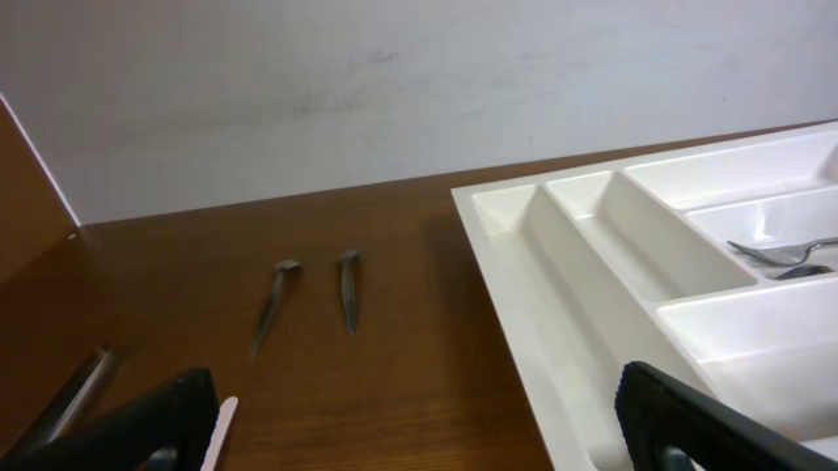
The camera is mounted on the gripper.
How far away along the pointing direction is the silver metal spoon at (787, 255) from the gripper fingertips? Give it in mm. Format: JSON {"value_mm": 244}
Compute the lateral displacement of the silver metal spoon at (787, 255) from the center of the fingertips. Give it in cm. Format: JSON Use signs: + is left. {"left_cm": -31.2}
